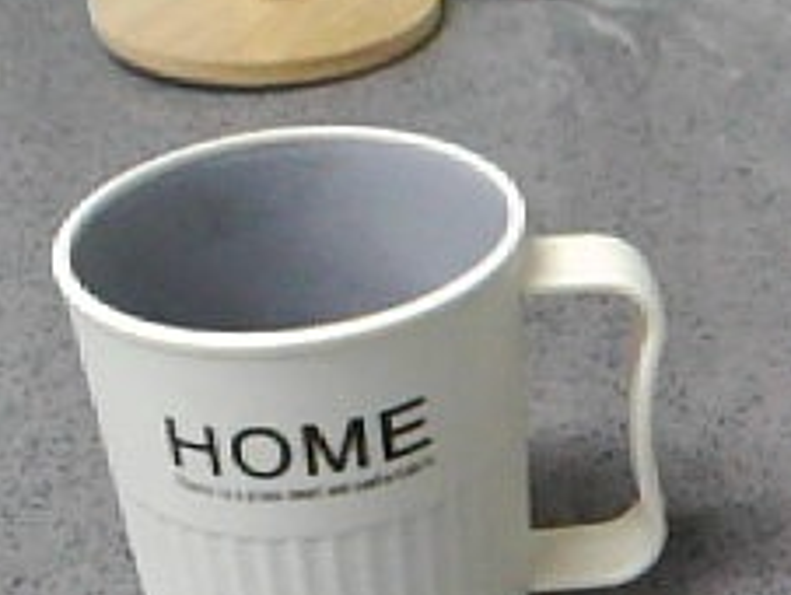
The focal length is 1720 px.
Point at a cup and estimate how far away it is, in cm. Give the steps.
Position in the image: (302, 432)
Edge pixels: (117, 491), (663, 340)
Span in pixels = sqrt((663 - 117)^2 + (491 - 340)^2) = 566 px
True span: about 10.4 cm
Depth = focal length * true span / span in pixels = 1720 * 10.4 / 566 = 31.6 cm
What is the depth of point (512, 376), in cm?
31.6
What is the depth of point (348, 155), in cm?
34.1
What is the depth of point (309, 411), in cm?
28.5
